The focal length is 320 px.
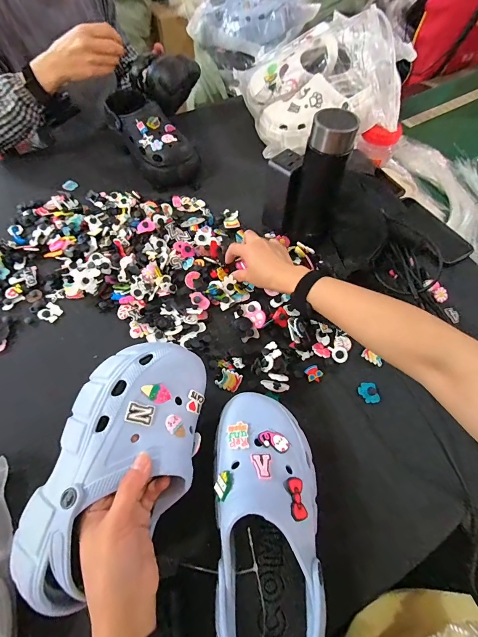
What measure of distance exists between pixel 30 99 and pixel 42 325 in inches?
17.35

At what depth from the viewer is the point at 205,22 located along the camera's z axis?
93.1cm

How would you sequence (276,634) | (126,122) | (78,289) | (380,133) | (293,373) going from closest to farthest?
1. (276,634)
2. (293,373)
3. (78,289)
4. (126,122)
5. (380,133)

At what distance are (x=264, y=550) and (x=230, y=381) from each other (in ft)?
0.618

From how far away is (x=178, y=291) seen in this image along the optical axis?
0.510 meters

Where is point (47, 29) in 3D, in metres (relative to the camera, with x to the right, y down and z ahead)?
(-0.418, -0.630, 0.692)

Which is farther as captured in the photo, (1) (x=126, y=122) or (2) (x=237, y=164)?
(2) (x=237, y=164)

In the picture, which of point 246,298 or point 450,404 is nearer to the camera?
point 450,404

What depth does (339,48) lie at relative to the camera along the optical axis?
0.635 meters

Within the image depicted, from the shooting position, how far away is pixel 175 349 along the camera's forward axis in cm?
35.7

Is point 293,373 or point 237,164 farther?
point 237,164

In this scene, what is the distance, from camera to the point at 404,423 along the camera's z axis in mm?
410

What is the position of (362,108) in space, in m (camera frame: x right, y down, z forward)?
(0.265, -0.452, 0.685)

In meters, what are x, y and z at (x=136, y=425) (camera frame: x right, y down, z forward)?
(-0.099, 0.103, 0.306)

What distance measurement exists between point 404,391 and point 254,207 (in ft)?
1.360

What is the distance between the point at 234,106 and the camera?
80.0 cm

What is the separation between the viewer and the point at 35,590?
255 millimetres

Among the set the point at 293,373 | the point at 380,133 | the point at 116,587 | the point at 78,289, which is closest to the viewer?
the point at 116,587

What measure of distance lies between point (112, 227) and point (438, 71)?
1.289 metres

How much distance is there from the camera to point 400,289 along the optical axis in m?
0.494

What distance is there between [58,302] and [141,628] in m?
0.423

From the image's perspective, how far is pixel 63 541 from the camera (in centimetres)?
25.5

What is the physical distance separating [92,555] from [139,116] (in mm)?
689
